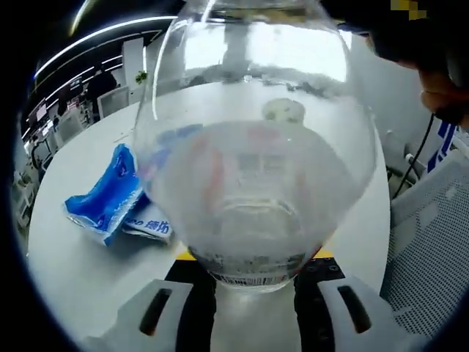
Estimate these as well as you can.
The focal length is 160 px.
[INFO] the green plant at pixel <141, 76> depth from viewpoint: 215.7 centimetres
